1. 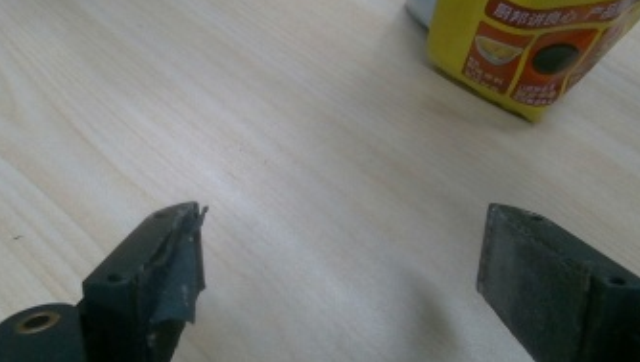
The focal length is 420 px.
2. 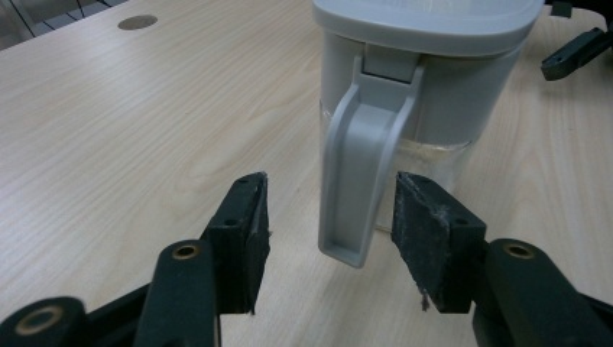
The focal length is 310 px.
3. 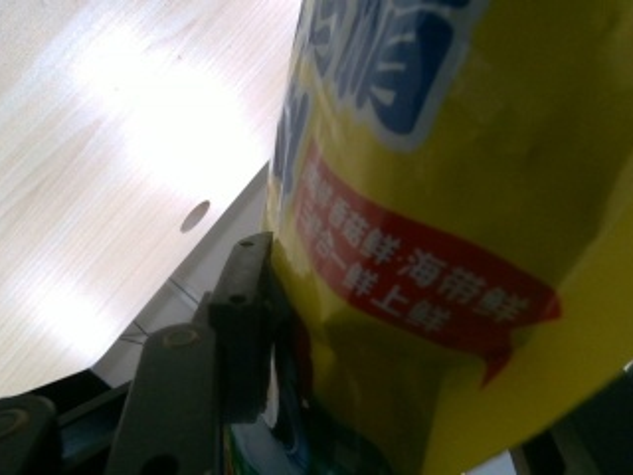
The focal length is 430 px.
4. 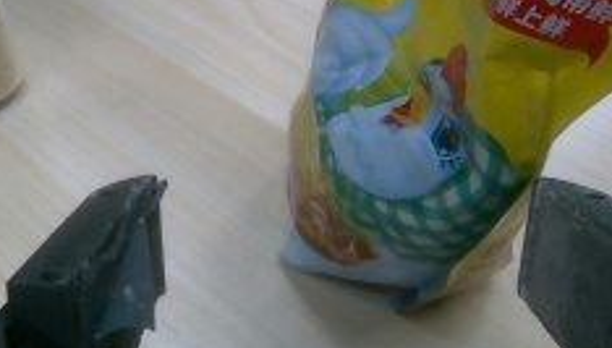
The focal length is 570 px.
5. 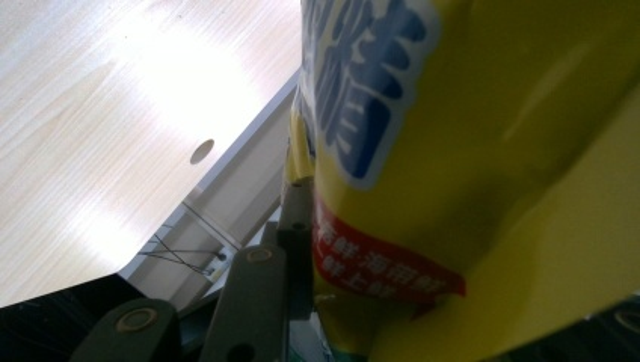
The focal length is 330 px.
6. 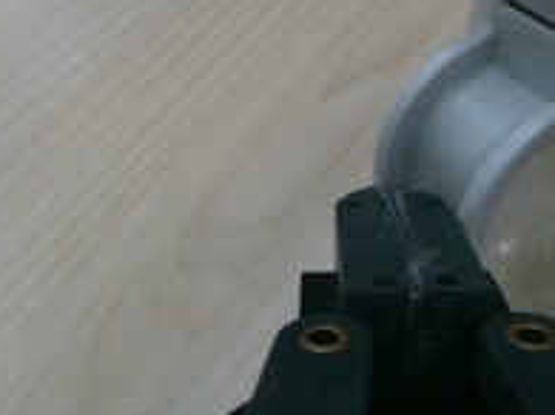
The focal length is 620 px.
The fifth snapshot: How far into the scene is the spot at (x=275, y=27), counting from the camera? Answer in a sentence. From the lens, the spot at (x=275, y=27) is about 43.4 centimeters away.
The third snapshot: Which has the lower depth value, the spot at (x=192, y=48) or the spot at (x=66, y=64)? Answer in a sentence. The spot at (x=192, y=48) and the spot at (x=66, y=64) differ in depth, and the closer of them is the spot at (x=66, y=64).
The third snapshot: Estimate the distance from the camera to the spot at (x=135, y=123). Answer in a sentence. The z-distance from the camera to the spot at (x=135, y=123) is 30.3 centimeters.
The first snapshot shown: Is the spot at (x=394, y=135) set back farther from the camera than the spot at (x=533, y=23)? yes
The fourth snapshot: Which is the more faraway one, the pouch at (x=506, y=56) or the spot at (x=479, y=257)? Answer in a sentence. In terms of distance to the camera, between the pouch at (x=506, y=56) and the spot at (x=479, y=257) the larger belongs to the spot at (x=479, y=257).
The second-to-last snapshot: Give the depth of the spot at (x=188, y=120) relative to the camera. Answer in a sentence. The distance between the lens and the spot at (x=188, y=120) is 42.9 centimeters.
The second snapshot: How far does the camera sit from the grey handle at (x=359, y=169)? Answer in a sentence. From where the picture was taken, the grey handle at (x=359, y=169) is about 11.6 centimeters away.
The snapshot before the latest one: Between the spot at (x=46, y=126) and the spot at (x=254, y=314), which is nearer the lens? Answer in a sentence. Out of the spot at (x=254, y=314) and the spot at (x=46, y=126), closest to the camera is the spot at (x=254, y=314).
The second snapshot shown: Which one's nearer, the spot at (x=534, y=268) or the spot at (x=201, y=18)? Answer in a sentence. Weighing the spot at (x=534, y=268) against the spot at (x=201, y=18) for camera distance, the nearer is the spot at (x=534, y=268).
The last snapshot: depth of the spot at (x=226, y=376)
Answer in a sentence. Measured from the camera, the spot at (x=226, y=376) is 16.4 centimeters away.
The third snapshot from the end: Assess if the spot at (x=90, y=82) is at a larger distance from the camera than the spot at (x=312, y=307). yes
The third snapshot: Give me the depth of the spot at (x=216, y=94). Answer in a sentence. From where the picture was taken, the spot at (x=216, y=94) is about 37.0 centimeters away.
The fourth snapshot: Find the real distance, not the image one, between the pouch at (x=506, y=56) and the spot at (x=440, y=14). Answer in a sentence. The spot at (x=440, y=14) lies at a distance from the pouch at (x=506, y=56) of about 3.4 centimeters.
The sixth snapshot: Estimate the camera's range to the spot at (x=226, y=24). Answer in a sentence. The spot at (x=226, y=24) has a depth from the camera of 26.4 centimeters.
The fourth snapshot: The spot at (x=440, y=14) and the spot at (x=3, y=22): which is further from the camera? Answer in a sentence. Of the pair the spot at (x=440, y=14) and the spot at (x=3, y=22), the one farther out is the spot at (x=3, y=22).
